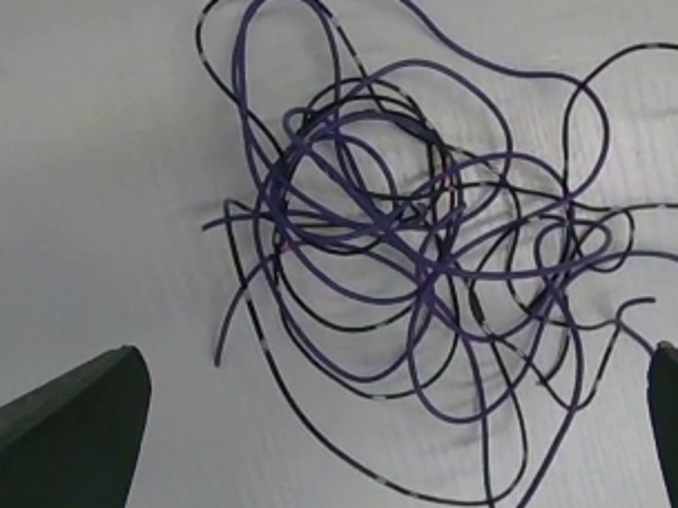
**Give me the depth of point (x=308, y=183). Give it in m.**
0.280 m

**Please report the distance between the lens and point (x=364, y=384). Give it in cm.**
28.5 cm

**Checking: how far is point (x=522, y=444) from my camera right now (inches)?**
11.3 in

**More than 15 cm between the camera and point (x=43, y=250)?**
Yes

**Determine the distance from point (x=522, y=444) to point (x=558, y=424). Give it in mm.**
14 mm

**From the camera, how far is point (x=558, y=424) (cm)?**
28.8 cm

